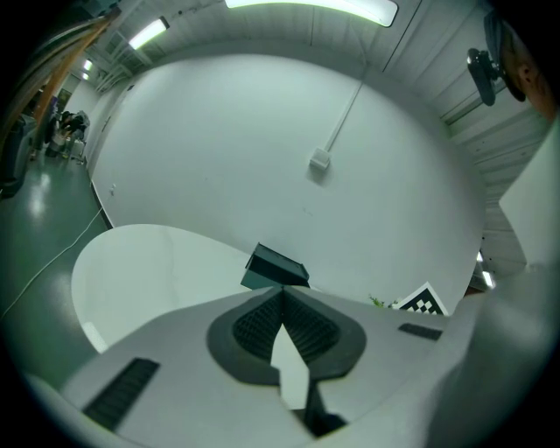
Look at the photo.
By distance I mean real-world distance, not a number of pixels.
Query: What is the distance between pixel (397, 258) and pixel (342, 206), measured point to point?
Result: roughly 46.5 cm
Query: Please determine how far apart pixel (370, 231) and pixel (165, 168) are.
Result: roughly 132.7 cm
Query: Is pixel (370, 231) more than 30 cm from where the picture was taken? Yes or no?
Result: yes
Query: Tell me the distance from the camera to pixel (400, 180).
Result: roughly 60.3 cm
